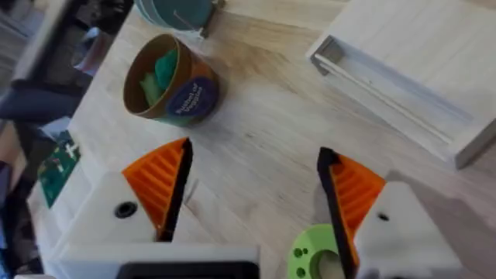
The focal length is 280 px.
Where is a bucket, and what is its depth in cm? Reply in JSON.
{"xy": [187, 101], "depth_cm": 42.6}
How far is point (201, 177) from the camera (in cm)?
44.4
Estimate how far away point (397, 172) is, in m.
0.28
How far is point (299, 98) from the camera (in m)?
0.38
